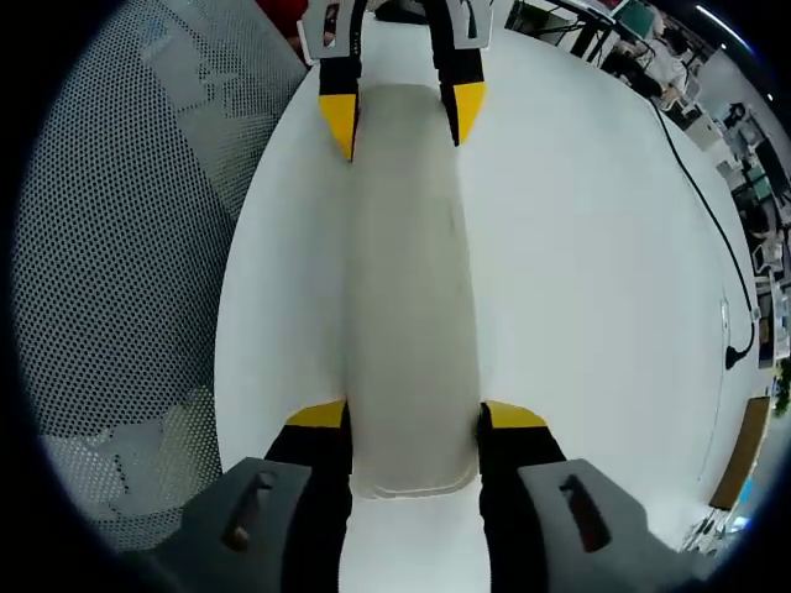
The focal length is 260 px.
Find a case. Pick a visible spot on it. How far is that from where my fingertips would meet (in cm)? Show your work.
Where the fingertips would meet: pixel (430, 396), depth: about 12.8 cm
Case: pixel (409, 285), depth: about 10.8 cm
Forward = object depth - fingertip depth = 10.8 - 12.8 = -2.0 cm
Right of the fingertips: about -1.1 cm
Down from the fingertips: about -5.7 cm
Total distance = sqrt(forward^2 + right^2 + down^2) = sqrt((-2.0)^2 + (-1.1)^2 + (-5.7)^2) = 6.1 cm
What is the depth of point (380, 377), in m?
0.100
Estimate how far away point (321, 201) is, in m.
0.149
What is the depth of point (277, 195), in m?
0.149
